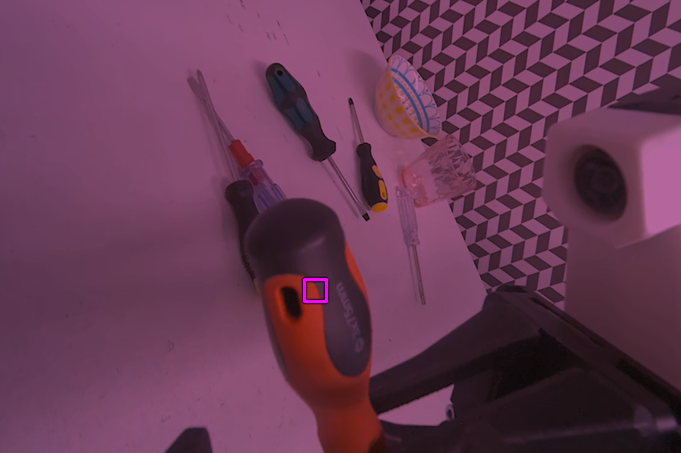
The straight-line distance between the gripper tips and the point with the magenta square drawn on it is three centimetres.
